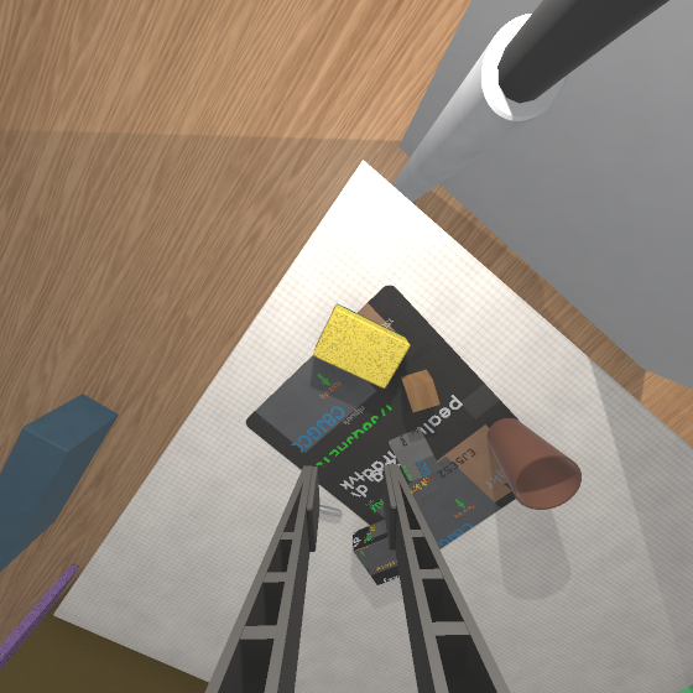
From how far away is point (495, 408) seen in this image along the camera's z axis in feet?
1.495

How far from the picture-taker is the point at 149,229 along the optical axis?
101.9 cm

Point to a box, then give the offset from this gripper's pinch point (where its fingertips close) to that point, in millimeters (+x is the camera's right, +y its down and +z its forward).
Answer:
[375, 552], offset (46, 290, 400)

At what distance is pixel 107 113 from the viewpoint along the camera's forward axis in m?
0.919

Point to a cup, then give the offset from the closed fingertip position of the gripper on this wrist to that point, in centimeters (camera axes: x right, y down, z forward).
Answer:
(541,475), offset (26.4, 13.3, 32.2)

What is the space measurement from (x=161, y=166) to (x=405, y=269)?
983 millimetres

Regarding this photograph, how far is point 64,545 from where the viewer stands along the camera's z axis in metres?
1.456

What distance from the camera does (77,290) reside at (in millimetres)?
1083

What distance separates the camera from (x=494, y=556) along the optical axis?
0.548 m

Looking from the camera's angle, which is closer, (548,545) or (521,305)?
(521,305)

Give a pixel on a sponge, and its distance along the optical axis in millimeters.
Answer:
(360, 347), 389 millimeters

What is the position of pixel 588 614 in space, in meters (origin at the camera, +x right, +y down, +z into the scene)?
(0.468, 0.519, 0.594)

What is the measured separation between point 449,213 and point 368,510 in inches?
35.77

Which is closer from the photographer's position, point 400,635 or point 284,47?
point 400,635

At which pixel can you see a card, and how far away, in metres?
[413, 454], 0.480 metres

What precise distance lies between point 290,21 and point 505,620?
5.023ft

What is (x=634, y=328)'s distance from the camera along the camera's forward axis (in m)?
0.898

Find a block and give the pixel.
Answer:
[420, 390]

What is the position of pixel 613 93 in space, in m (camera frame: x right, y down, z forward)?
(0.314, -0.298, 0.361)

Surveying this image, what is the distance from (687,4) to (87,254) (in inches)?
55.49

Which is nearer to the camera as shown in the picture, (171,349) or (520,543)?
(520,543)

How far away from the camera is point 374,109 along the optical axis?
0.912 meters

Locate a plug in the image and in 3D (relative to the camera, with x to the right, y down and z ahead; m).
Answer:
[331,511], at (-0.025, 0.272, 0.506)
